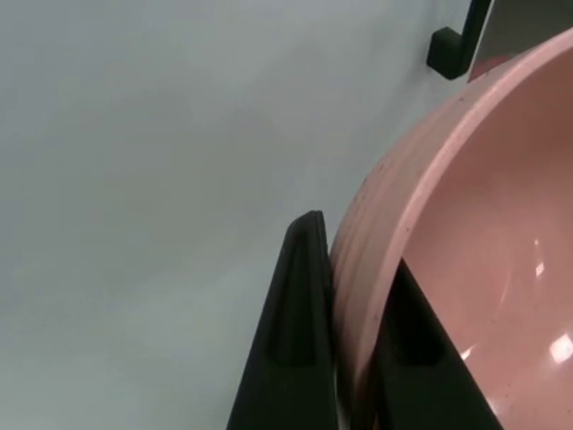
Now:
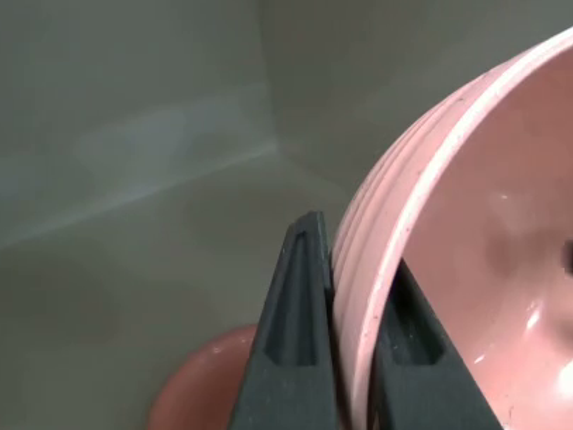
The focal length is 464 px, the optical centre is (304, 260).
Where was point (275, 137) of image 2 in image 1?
out of view
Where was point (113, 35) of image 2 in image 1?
out of view
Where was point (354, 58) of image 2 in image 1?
out of view
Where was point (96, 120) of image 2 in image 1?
out of view
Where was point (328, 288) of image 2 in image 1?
on the gripper
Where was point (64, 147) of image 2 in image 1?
out of view
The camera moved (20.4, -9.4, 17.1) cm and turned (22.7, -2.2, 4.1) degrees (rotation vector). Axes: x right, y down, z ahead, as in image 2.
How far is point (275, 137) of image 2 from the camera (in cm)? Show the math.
Same point in image 1: out of view, so can't triangulate
Depth ≈ 69.9 cm
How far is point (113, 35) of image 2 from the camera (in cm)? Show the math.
Same point in image 1: out of view, so can't triangulate
Depth ≈ 51.2 cm
